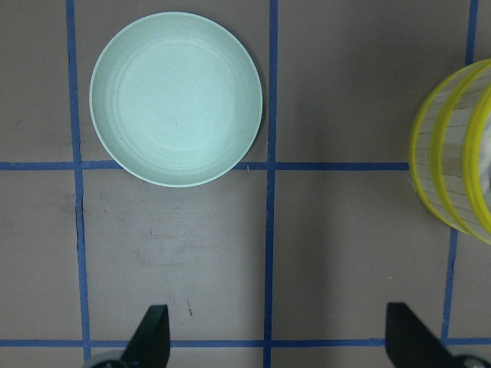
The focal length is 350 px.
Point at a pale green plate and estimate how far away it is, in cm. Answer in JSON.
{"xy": [176, 97], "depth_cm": 43.5}
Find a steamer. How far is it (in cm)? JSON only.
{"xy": [452, 162], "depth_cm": 36.0}
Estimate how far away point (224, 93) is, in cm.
43.5
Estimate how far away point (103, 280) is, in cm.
46.6
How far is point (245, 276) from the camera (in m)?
0.469
